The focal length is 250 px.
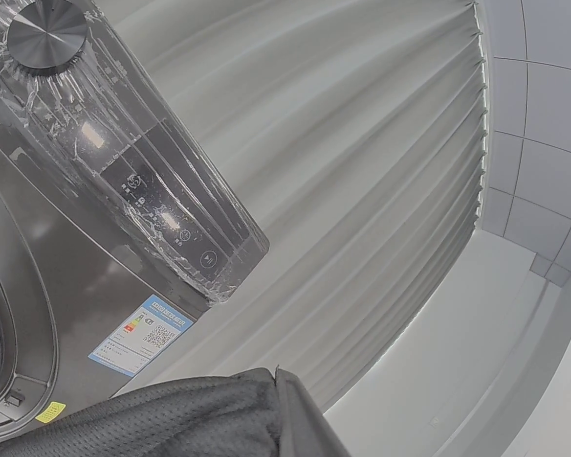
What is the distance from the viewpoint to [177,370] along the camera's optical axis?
2.633 feet

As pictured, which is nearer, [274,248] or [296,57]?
[296,57]

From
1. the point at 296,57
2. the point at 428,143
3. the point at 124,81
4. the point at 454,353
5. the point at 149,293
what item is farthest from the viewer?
the point at 454,353

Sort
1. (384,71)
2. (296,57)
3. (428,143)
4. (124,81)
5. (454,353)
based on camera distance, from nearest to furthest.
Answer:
(124,81), (296,57), (384,71), (428,143), (454,353)

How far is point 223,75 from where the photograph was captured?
22.96 inches

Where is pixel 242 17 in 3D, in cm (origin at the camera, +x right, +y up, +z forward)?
(-10.9, 59.7, 59.1)

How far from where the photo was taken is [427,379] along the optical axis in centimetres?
184.8

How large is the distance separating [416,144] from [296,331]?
3.454ft

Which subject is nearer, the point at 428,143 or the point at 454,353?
the point at 428,143

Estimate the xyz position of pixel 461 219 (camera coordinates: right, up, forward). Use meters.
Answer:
(1.510, 0.090, 1.952)

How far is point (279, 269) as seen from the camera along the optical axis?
90.9 cm

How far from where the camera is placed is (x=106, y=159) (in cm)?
16.5

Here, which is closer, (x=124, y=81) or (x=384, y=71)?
(x=124, y=81)

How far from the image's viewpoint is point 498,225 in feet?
7.36

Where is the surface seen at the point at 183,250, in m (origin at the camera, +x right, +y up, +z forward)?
(-0.096, -0.021, 0.226)

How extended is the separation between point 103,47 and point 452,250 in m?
2.61

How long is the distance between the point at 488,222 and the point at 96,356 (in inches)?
125.69

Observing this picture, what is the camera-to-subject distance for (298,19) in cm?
62.7

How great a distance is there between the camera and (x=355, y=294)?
1294mm

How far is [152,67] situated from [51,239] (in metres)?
0.55

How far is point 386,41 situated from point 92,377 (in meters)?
1.21

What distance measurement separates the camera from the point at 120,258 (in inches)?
7.87

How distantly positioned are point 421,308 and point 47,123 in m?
2.62
